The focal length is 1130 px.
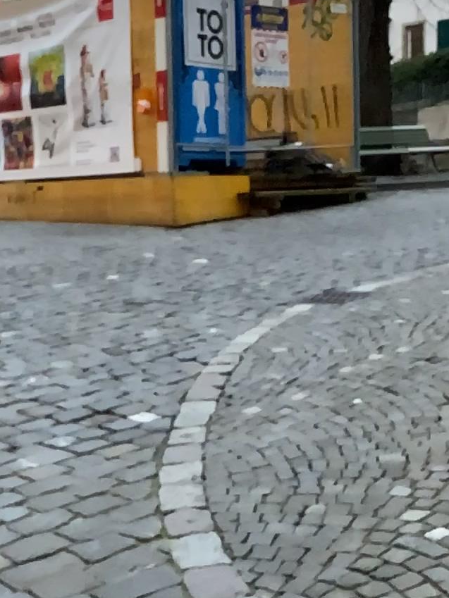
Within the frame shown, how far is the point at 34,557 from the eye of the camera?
3.20 metres

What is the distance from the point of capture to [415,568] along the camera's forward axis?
9.77 ft

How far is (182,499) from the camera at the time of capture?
366 cm

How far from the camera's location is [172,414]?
4.60 m

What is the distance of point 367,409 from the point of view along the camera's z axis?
14.7 feet

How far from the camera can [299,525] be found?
3.37 metres
